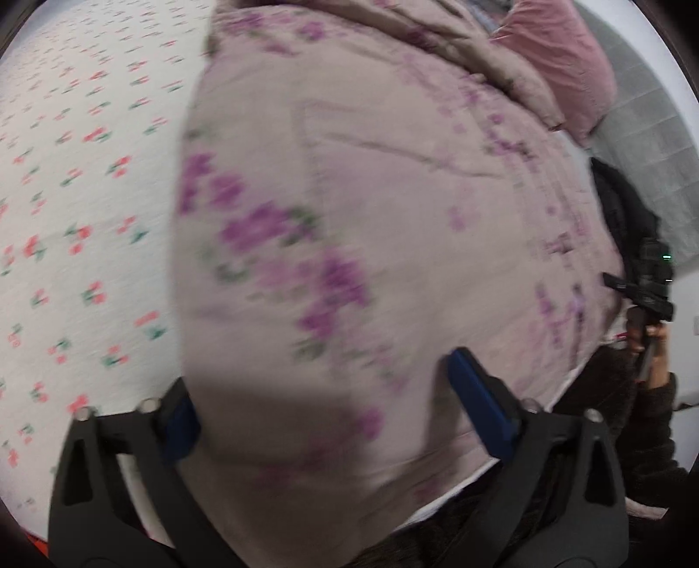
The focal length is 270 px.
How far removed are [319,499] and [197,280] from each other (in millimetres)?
96

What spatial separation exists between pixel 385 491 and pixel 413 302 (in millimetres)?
88

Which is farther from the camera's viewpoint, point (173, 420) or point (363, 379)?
point (363, 379)

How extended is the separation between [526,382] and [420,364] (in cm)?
9.6

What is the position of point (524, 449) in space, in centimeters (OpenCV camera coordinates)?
(4.7, 4.3, 4.6)

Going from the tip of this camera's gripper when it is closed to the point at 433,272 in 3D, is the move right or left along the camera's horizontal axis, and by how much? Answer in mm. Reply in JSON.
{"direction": "right", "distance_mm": 45}

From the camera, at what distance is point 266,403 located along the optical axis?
0.302 feet

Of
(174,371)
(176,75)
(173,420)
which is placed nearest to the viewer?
(173,420)

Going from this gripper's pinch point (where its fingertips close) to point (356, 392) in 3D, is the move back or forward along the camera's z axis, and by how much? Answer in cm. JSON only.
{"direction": "back", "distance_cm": 3.3}

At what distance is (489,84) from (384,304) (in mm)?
348

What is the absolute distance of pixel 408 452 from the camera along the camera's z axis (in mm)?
101

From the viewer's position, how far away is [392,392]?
0.335ft

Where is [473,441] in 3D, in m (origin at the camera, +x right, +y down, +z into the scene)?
(0.073, 0.088, 0.114)

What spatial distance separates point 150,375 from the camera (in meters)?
0.082

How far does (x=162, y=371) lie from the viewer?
8.4 centimetres

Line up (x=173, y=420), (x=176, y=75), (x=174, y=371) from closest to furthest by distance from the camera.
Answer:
(x=173, y=420) → (x=174, y=371) → (x=176, y=75)

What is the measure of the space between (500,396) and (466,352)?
32 millimetres

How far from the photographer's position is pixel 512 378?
131 millimetres

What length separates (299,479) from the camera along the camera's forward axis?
0.080 metres

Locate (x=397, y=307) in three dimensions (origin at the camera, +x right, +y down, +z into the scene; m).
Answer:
(0.025, 0.011, 0.111)

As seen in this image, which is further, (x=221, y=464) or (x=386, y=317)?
(x=386, y=317)

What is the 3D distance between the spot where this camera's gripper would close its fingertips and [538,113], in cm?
45.6

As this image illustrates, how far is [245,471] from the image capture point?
2.97 inches

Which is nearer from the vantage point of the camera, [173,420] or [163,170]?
[173,420]

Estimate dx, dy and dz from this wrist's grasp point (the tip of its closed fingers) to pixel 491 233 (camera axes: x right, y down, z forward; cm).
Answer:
(9.6, -6.4, 1.9)

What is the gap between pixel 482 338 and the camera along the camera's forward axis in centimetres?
12.7

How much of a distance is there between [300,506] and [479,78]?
1.362ft
